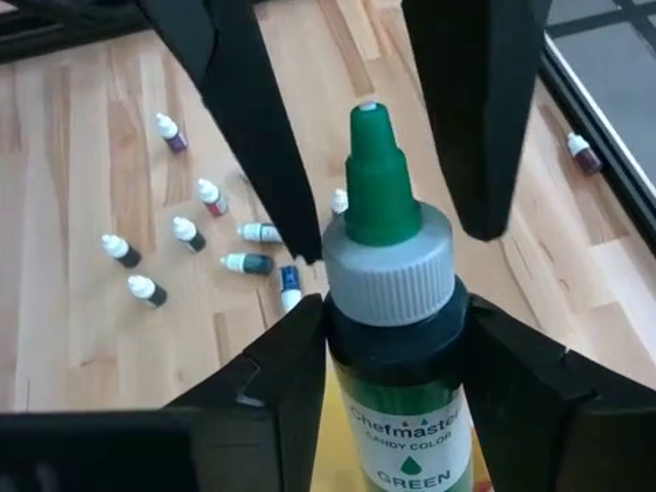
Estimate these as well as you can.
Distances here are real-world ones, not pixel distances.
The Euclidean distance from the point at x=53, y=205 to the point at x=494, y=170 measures 51.8 cm.
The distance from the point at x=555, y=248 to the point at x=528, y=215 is 4.1 cm.
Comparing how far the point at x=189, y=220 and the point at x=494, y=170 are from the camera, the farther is the point at x=189, y=220.
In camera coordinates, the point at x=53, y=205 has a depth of 48.5 cm.
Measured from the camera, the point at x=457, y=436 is 10.4 cm away.
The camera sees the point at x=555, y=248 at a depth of 40.2 cm.
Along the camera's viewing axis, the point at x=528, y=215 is 42.0 cm out.
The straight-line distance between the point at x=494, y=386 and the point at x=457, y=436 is 2.7 cm.
